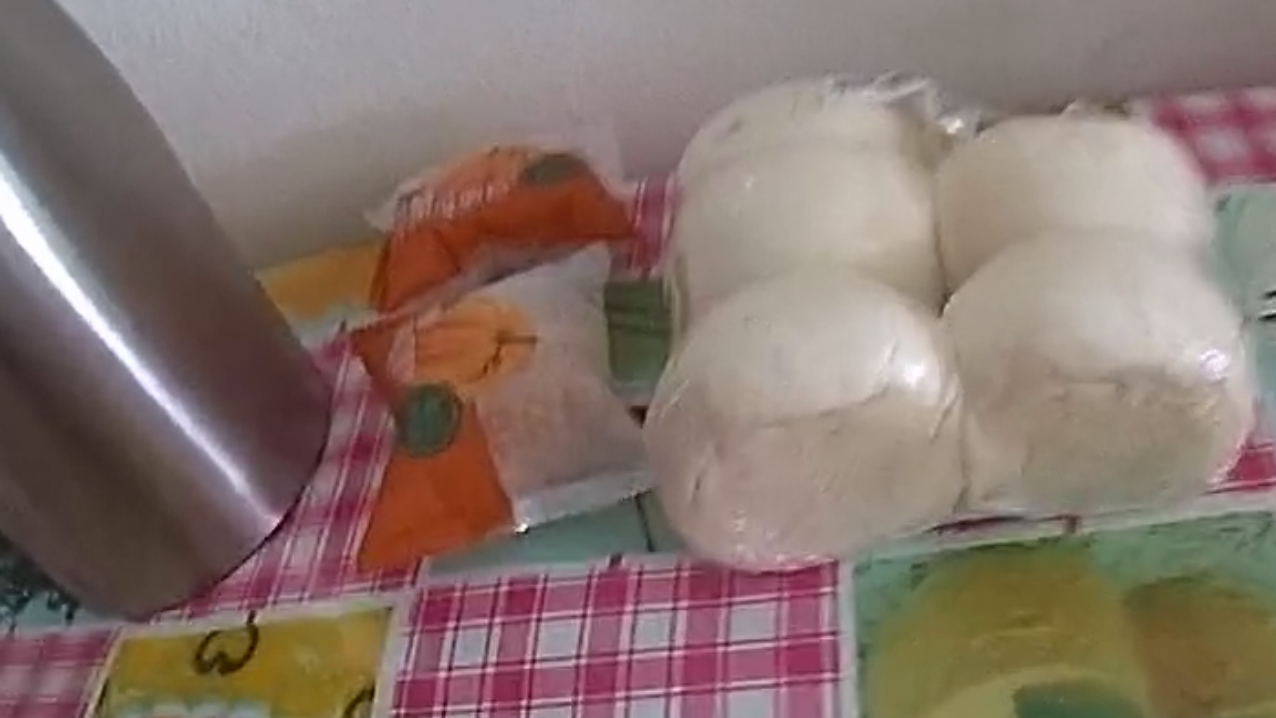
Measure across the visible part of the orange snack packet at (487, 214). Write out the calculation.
Physical size ≈ 8.1 cm
Edges: (383, 245), (613, 177)
Size in the image = sqrt((613 - 383)^2 + (245 - 177)^2) = 240 px
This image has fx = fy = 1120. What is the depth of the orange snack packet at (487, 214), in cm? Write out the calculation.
Depth = focal length * physical size / size in the image = 1120 * 8.1 / 240 = 37.8 cm
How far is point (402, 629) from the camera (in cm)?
31.5
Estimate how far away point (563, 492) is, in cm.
30.9
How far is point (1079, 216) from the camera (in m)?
0.253
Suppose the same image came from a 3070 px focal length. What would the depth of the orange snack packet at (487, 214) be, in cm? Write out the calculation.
Depth = focal length * physical size / size in the image = 3070 * 8.1 / 240 = 103.6 cm
